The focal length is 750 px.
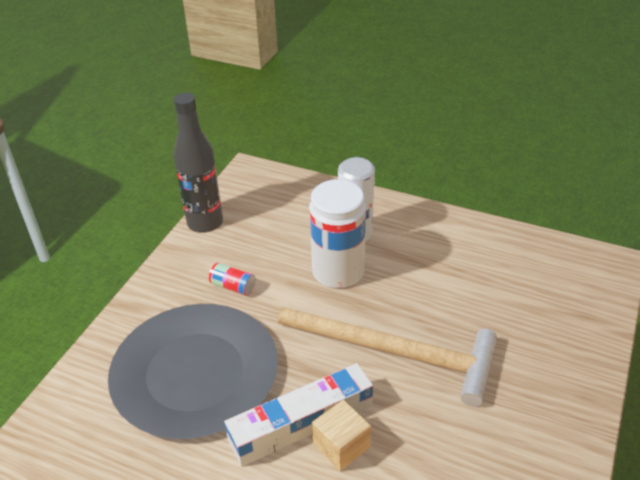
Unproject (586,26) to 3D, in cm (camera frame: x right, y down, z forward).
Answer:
(111.0, -88.9, 311.5)

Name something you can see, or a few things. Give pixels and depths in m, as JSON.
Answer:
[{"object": "battery", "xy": [231, 279], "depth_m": 1.079}, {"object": "jar", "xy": [338, 233], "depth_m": 1.021}]

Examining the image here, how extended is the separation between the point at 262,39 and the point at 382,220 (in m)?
1.833

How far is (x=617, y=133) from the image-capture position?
8.331ft

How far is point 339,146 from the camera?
8.275 ft

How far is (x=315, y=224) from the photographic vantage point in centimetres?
103.1

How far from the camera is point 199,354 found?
1.010 m

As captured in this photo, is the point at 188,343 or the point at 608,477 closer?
the point at 608,477

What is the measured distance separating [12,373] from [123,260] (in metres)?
0.443

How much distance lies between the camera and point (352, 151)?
249.9 cm

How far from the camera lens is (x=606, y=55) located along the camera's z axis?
293.2 cm

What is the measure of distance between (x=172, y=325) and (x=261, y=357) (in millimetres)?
141

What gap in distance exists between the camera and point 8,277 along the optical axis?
6.872 feet

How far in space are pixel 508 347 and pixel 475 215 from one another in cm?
27.5

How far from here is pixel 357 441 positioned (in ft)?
2.845

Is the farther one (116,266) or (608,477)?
(116,266)

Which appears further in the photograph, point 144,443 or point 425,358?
point 425,358

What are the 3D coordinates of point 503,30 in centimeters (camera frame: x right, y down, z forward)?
(76.2, -87.0, 310.6)
